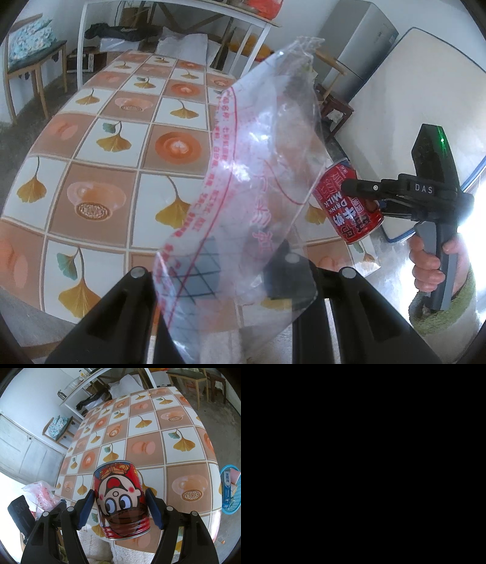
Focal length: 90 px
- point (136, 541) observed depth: 5.3 in
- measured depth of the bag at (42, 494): 5.7 in
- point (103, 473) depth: 4.2 in
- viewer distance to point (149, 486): 6.7 in
